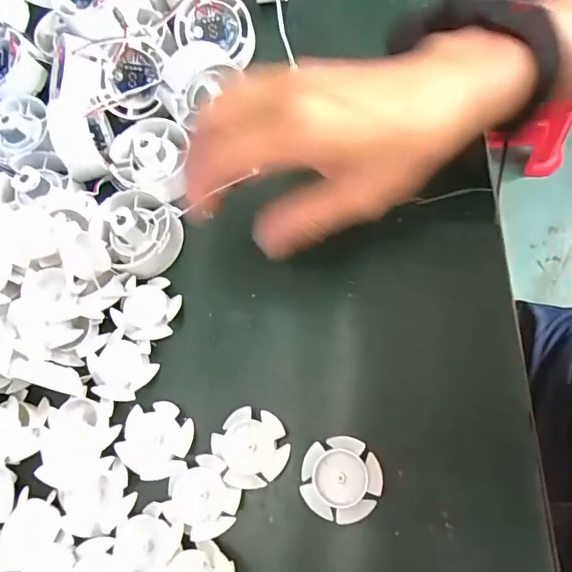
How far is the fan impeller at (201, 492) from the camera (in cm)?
26.7
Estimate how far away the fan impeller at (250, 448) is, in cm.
27.4
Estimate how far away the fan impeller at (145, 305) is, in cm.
30.7
